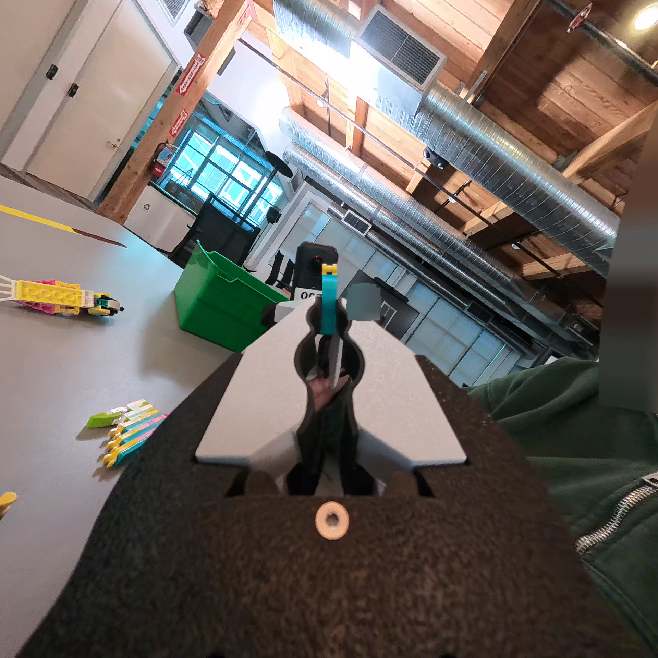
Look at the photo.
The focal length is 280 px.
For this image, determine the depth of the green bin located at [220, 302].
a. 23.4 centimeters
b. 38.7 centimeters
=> b
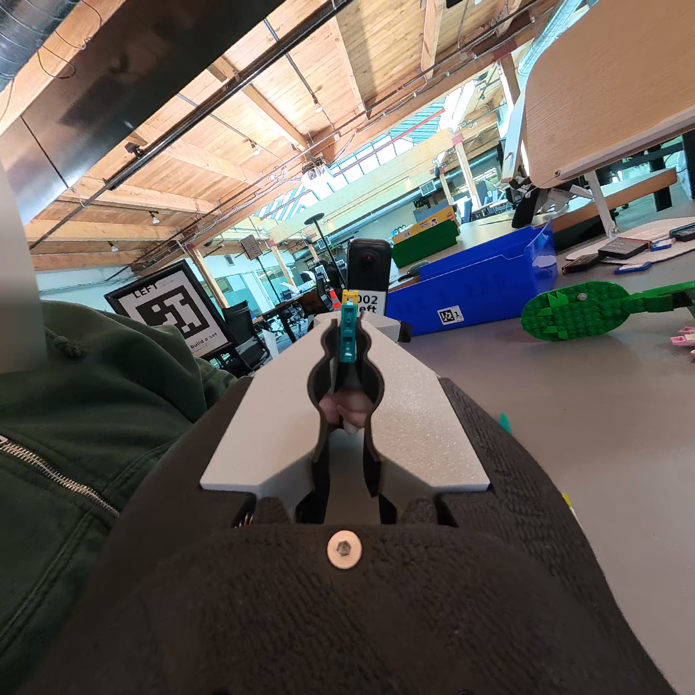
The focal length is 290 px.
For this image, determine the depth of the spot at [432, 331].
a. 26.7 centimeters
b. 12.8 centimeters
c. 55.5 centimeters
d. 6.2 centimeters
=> c
